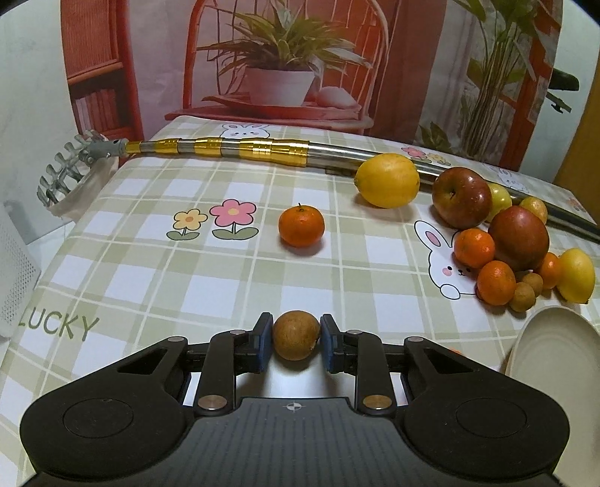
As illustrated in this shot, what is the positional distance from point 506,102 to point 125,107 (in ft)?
3.053

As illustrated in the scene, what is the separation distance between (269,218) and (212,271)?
0.240ft

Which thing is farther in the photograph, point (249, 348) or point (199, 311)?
point (199, 311)

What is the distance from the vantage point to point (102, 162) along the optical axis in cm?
32.1

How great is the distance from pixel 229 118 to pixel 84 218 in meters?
0.428

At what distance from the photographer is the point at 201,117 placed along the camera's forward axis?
0.548m

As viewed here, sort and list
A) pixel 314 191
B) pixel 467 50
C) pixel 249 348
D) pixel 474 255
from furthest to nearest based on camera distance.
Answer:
pixel 467 50
pixel 314 191
pixel 474 255
pixel 249 348

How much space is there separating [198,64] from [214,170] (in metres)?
0.358

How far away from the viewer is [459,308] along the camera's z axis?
0.189 meters

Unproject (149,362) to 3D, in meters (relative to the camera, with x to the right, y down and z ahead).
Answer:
(-0.049, 0.037, 0.081)

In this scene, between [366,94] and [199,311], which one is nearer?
[199,311]

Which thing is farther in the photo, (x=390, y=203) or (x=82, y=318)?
(x=390, y=203)

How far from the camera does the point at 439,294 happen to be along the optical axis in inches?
7.81

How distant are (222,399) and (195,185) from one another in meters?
0.248

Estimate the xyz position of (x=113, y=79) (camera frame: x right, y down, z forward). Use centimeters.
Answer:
(-40.6, -38.8, 43.6)

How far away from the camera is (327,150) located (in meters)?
0.292

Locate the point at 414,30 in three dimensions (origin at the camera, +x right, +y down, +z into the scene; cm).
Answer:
(24.8, -46.0, 40.0)

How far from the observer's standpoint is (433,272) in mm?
214

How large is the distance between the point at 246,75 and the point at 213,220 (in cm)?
42.2

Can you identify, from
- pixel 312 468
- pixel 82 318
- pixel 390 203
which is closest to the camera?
pixel 312 468

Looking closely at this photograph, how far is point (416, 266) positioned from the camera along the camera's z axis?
21.8 centimetres

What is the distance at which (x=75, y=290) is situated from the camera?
0.553ft

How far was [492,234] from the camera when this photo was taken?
0.719 feet
